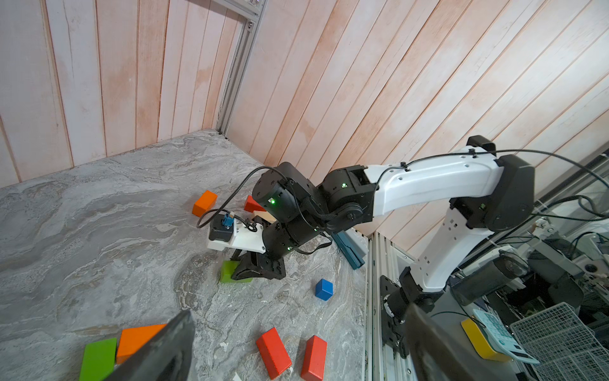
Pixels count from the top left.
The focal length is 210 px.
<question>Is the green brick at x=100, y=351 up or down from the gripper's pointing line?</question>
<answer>Down</answer>
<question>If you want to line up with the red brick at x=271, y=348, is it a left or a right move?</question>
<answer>Left</answer>
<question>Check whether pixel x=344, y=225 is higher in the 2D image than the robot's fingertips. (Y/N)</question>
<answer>Y</answer>
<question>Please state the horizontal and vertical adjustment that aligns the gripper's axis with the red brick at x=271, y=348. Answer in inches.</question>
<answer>1.7 inches to the left, 10.9 inches down</answer>
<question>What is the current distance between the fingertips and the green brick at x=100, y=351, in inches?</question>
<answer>12.2 inches</answer>
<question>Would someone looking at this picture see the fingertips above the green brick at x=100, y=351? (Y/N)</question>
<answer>Y</answer>
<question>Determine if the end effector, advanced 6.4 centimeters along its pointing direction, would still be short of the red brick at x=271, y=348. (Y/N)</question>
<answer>Y</answer>
